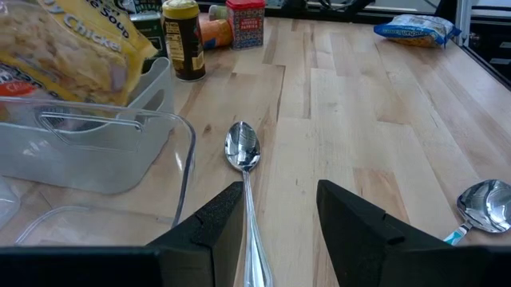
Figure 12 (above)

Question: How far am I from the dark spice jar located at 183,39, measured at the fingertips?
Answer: 330 mm

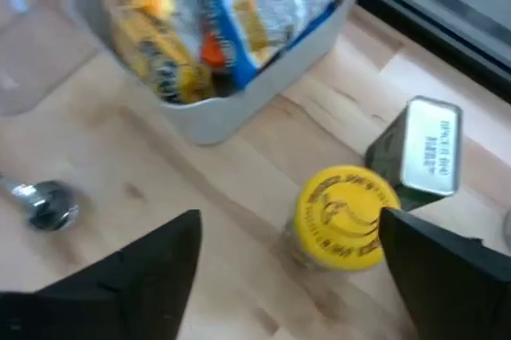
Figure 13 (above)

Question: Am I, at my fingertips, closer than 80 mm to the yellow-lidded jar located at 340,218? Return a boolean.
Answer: true

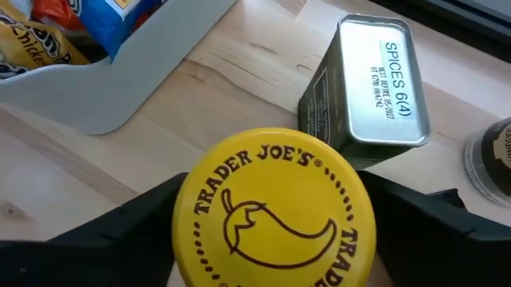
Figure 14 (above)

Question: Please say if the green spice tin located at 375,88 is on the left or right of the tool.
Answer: right

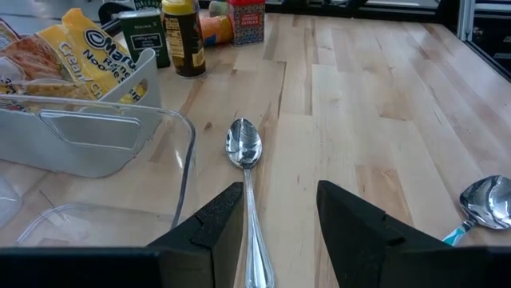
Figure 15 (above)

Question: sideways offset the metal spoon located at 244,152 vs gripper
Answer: 24 mm left

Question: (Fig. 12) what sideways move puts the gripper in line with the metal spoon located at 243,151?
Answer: 26 mm left

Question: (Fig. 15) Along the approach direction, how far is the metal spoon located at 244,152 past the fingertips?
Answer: 153 mm

